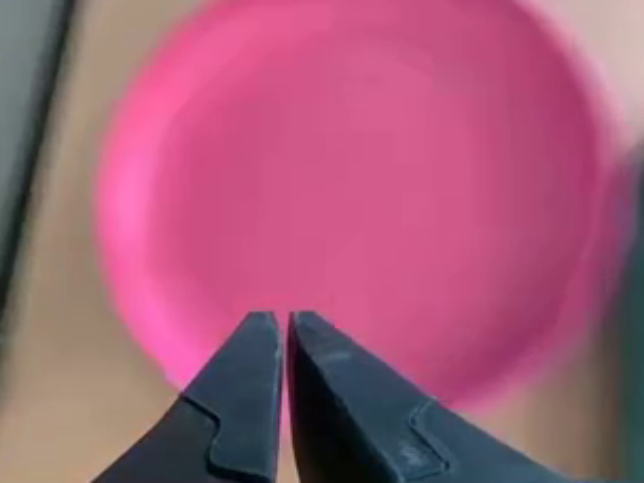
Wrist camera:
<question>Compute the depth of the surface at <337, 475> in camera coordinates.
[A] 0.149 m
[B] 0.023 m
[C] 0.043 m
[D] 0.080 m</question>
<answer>D</answer>
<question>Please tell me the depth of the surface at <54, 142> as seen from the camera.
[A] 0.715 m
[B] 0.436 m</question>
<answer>B</answer>
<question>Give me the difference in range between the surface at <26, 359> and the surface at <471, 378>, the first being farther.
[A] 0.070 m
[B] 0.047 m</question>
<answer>A</answer>
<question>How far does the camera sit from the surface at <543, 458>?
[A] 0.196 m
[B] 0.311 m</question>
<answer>B</answer>
